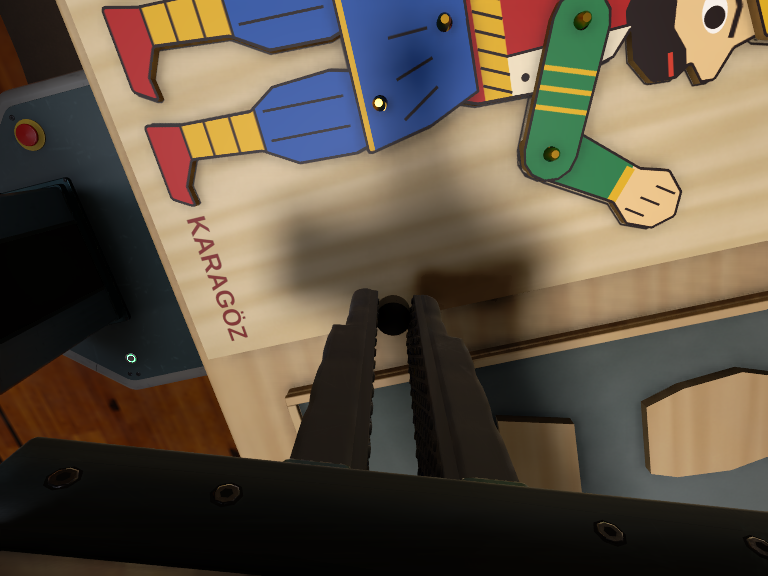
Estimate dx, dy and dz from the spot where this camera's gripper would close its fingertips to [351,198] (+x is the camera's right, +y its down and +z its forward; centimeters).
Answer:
(-2.1, -6.0, 3.0)

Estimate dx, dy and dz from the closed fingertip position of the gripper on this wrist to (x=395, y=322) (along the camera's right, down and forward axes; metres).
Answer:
(0.001, 0.002, -0.008)

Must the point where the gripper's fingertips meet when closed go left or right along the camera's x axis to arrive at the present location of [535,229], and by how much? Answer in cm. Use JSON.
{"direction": "right", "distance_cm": 7.7}

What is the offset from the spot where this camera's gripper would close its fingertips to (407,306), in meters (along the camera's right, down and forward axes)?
(0.007, -0.005, -0.004)

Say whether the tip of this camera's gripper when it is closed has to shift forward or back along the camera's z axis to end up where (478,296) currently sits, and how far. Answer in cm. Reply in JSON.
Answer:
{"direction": "forward", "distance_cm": 4.6}

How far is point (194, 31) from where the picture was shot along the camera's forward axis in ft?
0.686

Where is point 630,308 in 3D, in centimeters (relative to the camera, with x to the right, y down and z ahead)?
(14.9, 1.2, 27.2)

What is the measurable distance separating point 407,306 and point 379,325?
1.5cm

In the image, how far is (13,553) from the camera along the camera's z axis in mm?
55

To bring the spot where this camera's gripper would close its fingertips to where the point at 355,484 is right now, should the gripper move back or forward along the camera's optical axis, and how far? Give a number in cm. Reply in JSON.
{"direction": "back", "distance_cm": 13.6}

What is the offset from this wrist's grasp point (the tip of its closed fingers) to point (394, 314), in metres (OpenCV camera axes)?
(0.001, -0.001, -0.009)

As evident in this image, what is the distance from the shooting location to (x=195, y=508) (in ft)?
0.211

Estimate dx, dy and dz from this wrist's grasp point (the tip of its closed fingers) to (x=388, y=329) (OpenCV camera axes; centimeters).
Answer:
(-0.2, 0.5, -0.7)

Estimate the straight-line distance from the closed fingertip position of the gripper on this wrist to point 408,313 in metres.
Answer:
0.011

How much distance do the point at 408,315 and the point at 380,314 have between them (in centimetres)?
1.2

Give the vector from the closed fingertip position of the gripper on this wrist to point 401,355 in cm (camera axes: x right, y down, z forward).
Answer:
(0.7, 3.0, 7.6)

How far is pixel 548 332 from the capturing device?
0.278 meters

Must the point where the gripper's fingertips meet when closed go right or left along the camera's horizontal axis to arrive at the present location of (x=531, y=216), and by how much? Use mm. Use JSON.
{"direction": "right", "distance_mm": 75}

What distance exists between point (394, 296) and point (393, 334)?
0.057ft

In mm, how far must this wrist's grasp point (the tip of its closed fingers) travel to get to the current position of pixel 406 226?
58
